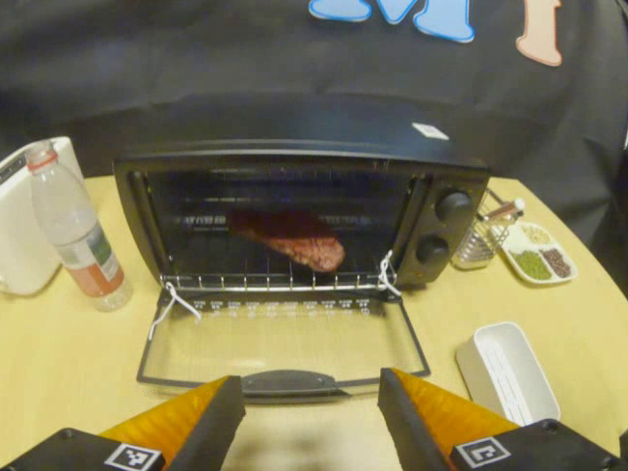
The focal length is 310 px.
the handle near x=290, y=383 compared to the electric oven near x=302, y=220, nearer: The handle.
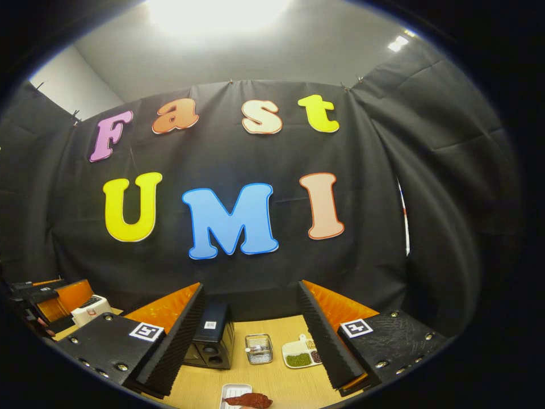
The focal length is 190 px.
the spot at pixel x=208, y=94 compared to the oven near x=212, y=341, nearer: The oven near x=212, y=341.
